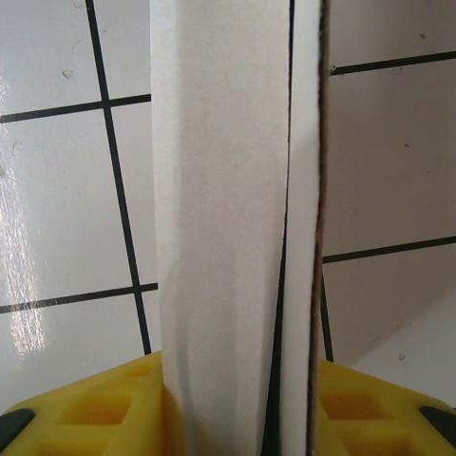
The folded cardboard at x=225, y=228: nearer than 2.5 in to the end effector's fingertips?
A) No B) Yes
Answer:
B
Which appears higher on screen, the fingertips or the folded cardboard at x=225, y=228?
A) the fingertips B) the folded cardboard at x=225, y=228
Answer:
B
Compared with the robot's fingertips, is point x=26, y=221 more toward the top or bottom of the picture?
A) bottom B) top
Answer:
B
